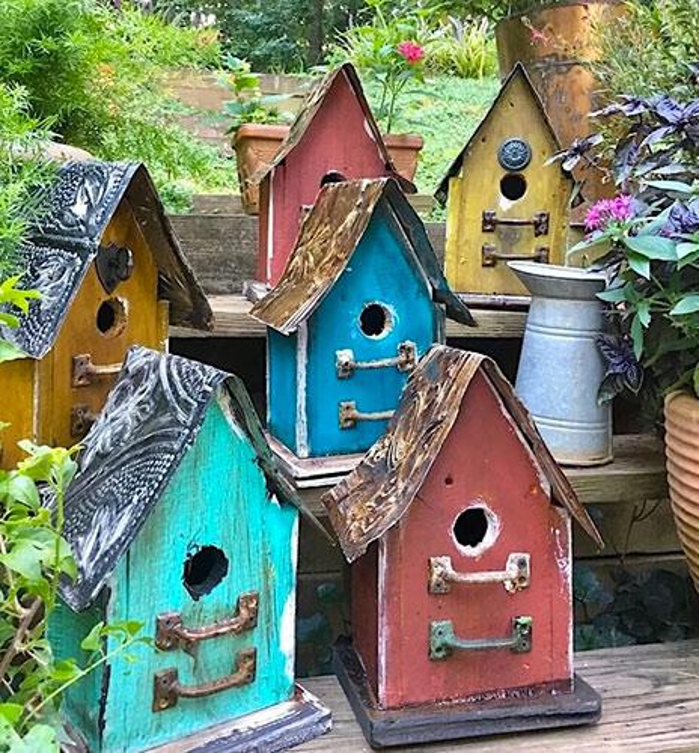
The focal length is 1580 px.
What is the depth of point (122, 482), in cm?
163.1
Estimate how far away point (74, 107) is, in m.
2.114
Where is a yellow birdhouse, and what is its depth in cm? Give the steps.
Location: (506, 195)
Opposite edges: (485, 294), (525, 71)
Span in pixels = √((525 − 485)² + (294 − 71)²) = 227 px
Real span ≈ 32.3 cm
Distance = focal length × real span ÷ span in pixels = 1580 × 32.3 ÷ 227 = 224.8 cm
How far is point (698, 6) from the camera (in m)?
2.182
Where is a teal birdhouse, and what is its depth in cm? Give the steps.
Location: (348, 323)
Opposite edges: (306, 476), (387, 178)
Span in pixels = √((387 − 306)² + (476 − 178)²) = 309 px
Real span ≈ 38.3 cm
Distance = focal length × real span ÷ span in pixels = 1580 × 38.3 ÷ 309 = 195.8 cm
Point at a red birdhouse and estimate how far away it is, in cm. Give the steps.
Location: (460, 565)
Opposite edges: (451, 348), (466, 734)
Span in pixels = √((466 − 451)² + (734 − 348)²) = 386 px
Real span ≈ 42.9 cm
Distance = focal length × real span ÷ span in pixels = 1580 × 42.9 ÷ 386 = 175.6 cm
